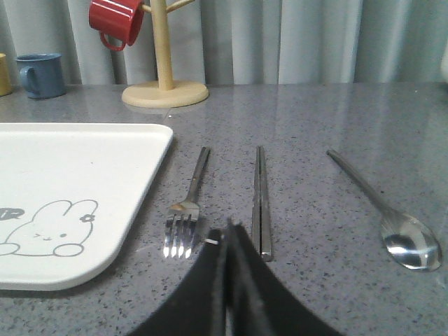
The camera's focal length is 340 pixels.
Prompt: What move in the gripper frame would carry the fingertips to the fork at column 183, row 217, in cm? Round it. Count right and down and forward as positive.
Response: -3, 6, 13

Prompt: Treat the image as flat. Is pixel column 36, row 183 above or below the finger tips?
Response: above

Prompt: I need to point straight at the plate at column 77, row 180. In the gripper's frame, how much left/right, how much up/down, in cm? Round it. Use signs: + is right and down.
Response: -14, 6

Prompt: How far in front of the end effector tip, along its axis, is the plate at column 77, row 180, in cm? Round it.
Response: 21

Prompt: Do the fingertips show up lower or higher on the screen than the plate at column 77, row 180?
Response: lower

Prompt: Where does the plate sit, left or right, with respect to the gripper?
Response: left

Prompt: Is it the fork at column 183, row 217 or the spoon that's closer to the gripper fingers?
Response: fork

